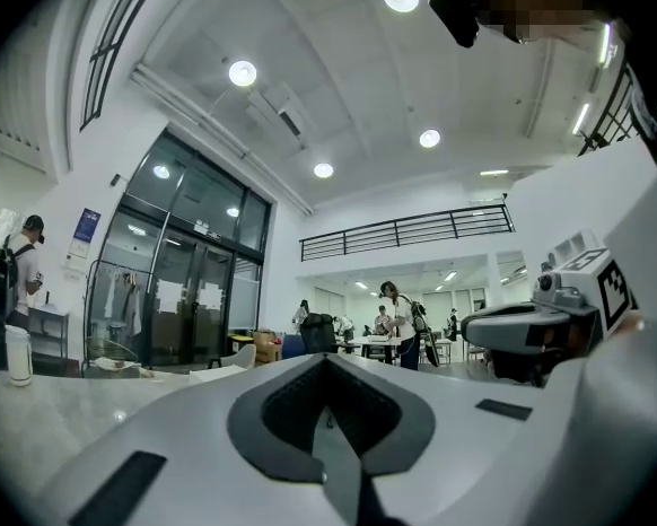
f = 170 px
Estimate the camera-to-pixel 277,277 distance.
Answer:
~4.58 metres.
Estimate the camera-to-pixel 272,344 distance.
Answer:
~3.35 metres.
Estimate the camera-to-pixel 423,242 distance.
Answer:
~4.05 metres.
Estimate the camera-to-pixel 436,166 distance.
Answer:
~4.38 metres.
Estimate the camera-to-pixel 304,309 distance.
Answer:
~3.98 metres.
